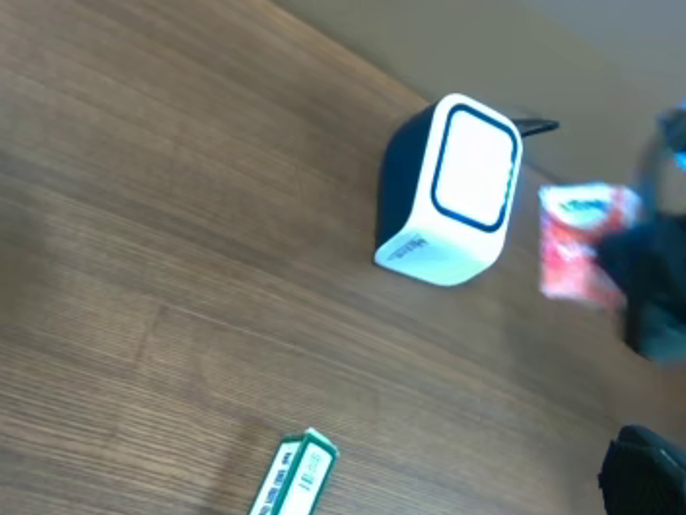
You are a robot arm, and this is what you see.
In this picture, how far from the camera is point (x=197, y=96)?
Depth: 44.2 cm.
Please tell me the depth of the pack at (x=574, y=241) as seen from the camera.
41.2 cm from the camera.
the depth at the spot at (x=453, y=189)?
Roughly 45.7 cm from the viewpoint.
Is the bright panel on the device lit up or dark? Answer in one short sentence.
It looks lit up, glowing bright white.
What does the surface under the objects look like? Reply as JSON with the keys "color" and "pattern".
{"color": "brown", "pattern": "wood grain"}
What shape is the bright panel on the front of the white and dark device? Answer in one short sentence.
It is a rectangle with rounded corners.
